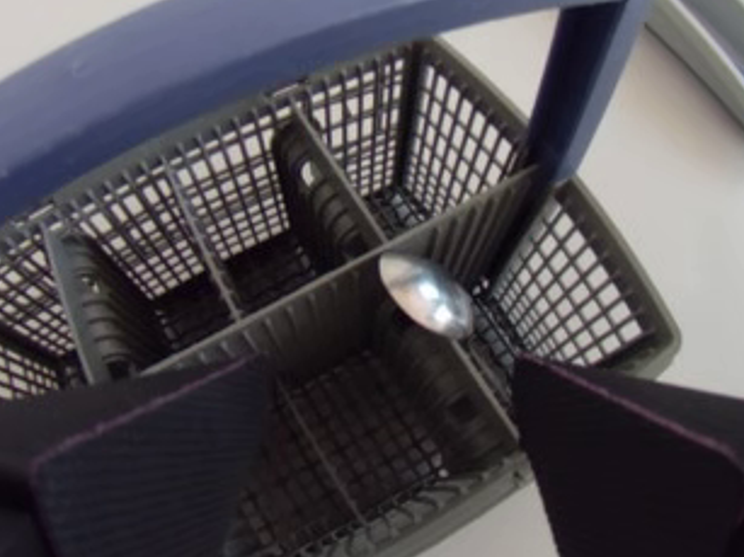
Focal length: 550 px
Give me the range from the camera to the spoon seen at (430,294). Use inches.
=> approximately 6.2 in
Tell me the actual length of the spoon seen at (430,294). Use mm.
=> approximately 35 mm
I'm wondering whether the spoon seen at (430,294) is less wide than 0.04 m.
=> yes
